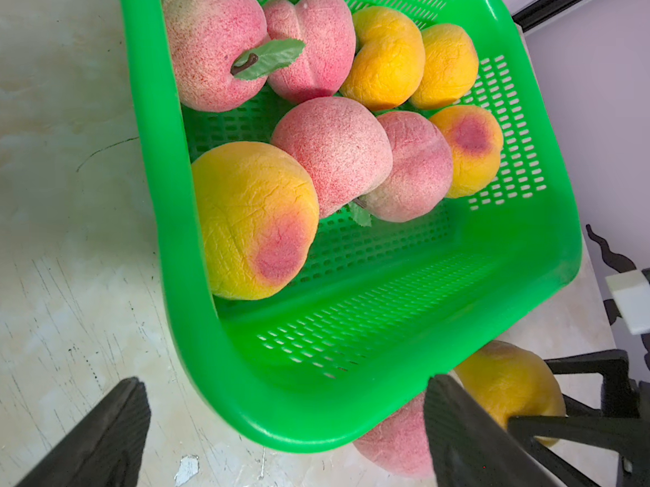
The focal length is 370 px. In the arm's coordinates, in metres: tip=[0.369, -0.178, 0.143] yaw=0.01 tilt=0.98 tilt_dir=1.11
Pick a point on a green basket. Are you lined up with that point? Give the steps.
Green basket: at (305, 362)
Going straight down, the gripper lands at: (221, 388)
Gap right in the picture ≈ 0.056 m
Gap up in the picture ≈ 0.004 m
Picture right, in the arm's axes = (cos(yaw), sin(yaw)) = (cos(0.01), sin(0.01)) = (1.000, 0.010)
Picture up, in the arm's axes = (-sin(yaw), cos(yaw)) = (-0.010, 1.000)
Move = gap right · picture right + gap up · picture up = 0.056 · (1.000, 0.010) + 0.004 · (-0.010, 1.000) = (0.056, 0.005) m
Target = tip + move = (0.369, -0.178) + (0.056, 0.005) = (0.425, -0.173) m
Length of the move = √(0.056² + 0.005²) = 0.056 m
Lined up (within 0.02 m)? 0.056 ≥ 0.02, so no
